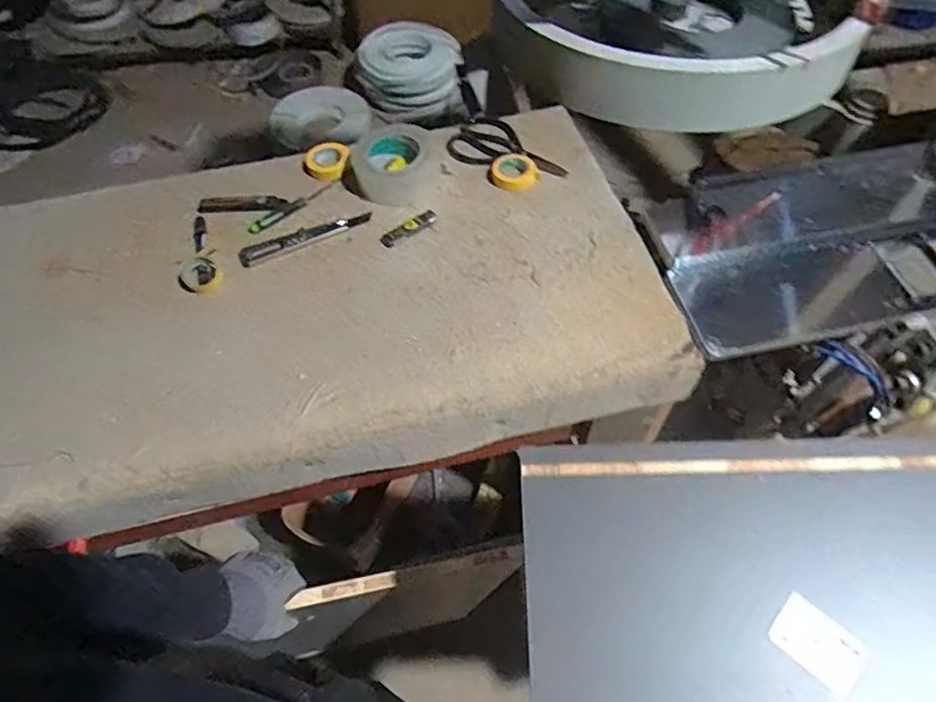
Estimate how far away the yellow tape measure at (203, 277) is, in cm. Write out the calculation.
Opposite edges: (178, 275), (223, 275)
Physical size across the view: about 6.0 cm
Size in the image = 223 - 178 = 45 px
Focal length: about 580 px
Depth = focal length * physical size / size in the image = 580 * 6.0 / 45 = 77.3 cm
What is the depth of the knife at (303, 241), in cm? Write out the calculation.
Opposite edges: (239, 260), (371, 211)
Physical size across the view: about 19.5 cm
Size in the image = sqrt((371 - 239)^2 + (260 - 211)^2) = 141 px
Depth = focal length * physical size / size in the image = 580 * 19.5 / 141 = 80.2 cm
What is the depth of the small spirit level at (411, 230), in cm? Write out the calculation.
Opposite edges: (381, 243), (436, 214)
Physical size across the view: about 8.7 cm
Size in the image = sqrt((436 - 381)^2 + (243 - 214)^2) = 62 px
Depth = focal length * physical size / size in the image = 580 * 8.7 / 62 = 81.4 cm
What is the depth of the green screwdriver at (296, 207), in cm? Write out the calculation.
Opposite edges: (248, 231), (338, 182)
Physical size across the view: about 14.9 cm
Size in the image = sqrt((338 - 248)^2 + (231 - 182)^2) = 102 px
Depth = focal length * physical size / size in the image = 580 * 14.9 / 102 = 84.7 cm
